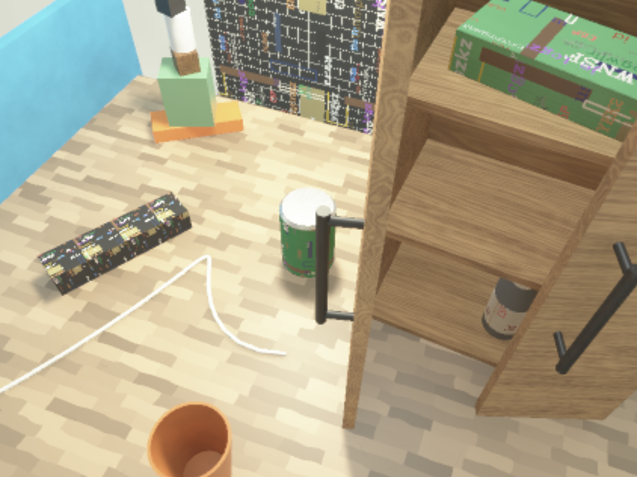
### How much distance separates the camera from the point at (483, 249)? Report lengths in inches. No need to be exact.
approx. 22 inches

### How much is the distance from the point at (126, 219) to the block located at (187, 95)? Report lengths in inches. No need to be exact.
approx. 9 inches

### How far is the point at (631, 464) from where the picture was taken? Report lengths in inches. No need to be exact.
approx. 23 inches

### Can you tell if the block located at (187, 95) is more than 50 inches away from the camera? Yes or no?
no

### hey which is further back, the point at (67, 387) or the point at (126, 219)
the point at (126, 219)

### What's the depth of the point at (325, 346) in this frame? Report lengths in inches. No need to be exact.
approx. 27 inches

